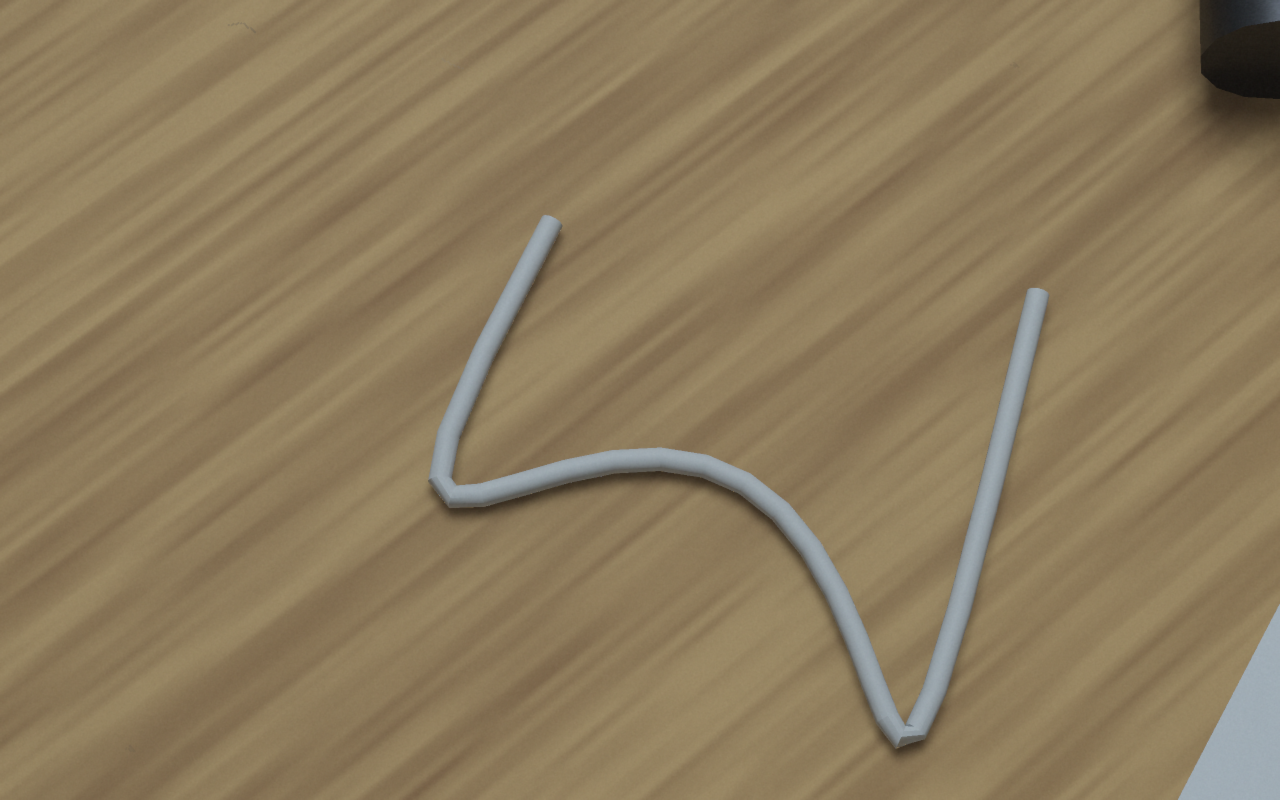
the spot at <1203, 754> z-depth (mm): 403
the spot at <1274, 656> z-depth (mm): 409
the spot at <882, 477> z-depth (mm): 419
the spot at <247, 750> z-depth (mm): 399
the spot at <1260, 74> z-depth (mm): 440
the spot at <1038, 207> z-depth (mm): 439
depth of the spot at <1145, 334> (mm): 430
